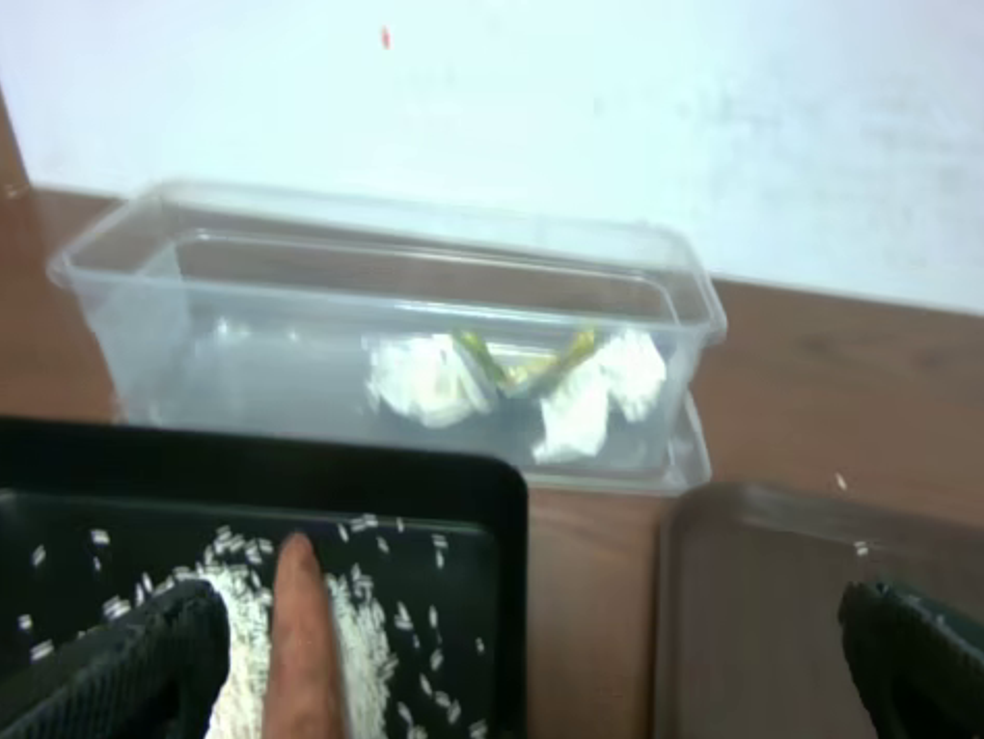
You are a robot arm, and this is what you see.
Prompt: How far to go forward till I'm level with the brown tray seen at <764, 553>? I need it in inches.
Response: 7.7

Prompt: How far to go forward till I'm level with the black tray seen at <3, 486>? I need it in inches.
Response: 7.5

Prompt: Compared with the jaws, is the black tray seen at <3, 486> on the left or the right?
Response: left

Prompt: Is the brown tray seen at <764, 553> leftward or rightward of the gripper?
Response: right

